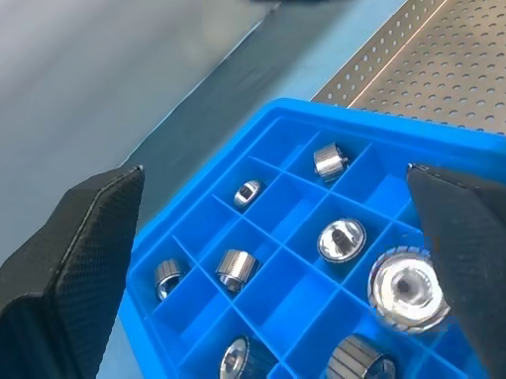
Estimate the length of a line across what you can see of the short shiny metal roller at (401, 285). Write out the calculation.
True size: about 4.7 cm
Edges: (389, 251), (419, 332)
Size in the image = sqrt((419 - 389)^2 + (332 - 251)^2) = 86 px
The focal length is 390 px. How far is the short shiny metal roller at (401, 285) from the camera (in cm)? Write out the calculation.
Distance = focal length * true size / size in the image = 390 * 4.7 / 86 = 21.3 cm
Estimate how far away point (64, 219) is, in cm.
7.2
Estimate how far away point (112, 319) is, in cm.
7.8
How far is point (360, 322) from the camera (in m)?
0.237
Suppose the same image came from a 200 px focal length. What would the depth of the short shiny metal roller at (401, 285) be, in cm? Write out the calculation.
Distance = focal length * true size / size in the image = 200 * 4.7 / 86 = 10.9 cm
